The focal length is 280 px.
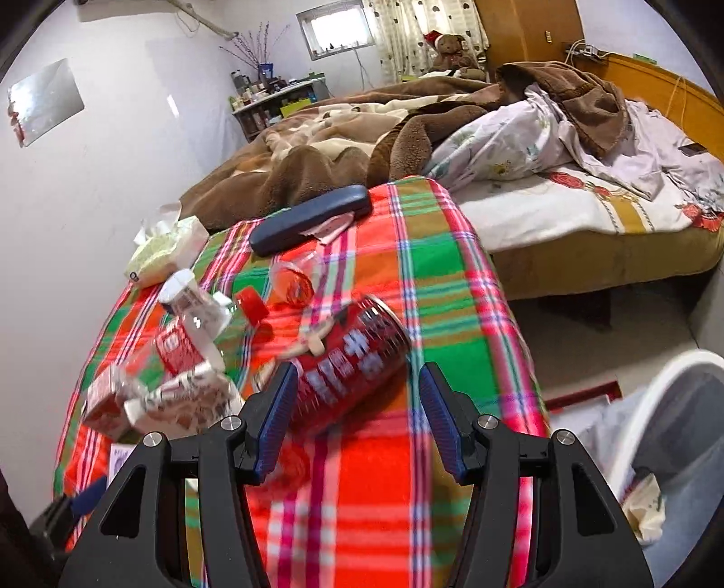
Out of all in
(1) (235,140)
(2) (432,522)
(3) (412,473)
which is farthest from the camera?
(1) (235,140)

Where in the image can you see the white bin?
(669, 434)

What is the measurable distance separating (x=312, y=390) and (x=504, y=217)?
1.440 feet

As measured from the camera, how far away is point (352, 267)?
0.819ft

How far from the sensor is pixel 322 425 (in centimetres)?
13.8

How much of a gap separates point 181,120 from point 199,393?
1.864m

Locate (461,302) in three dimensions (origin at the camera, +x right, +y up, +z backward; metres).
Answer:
(0.077, -0.002, -0.191)

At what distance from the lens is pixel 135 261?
0.336 meters

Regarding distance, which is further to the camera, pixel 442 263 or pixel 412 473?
pixel 442 263

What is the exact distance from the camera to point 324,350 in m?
0.140

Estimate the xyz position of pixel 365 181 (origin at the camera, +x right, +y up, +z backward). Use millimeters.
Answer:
(18, 194, -428)

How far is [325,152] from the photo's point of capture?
54.2 cm

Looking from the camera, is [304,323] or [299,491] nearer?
[299,491]

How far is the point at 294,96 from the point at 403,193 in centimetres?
216.4

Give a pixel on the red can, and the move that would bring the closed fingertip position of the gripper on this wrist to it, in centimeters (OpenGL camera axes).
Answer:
(349,362), offset (-0.4, 0.5, -0.9)

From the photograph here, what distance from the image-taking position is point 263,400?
0.284 ft

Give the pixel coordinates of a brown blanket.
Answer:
(340, 149)

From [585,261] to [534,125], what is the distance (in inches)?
11.95

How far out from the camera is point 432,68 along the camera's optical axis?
1602 mm

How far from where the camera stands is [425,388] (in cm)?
10.5
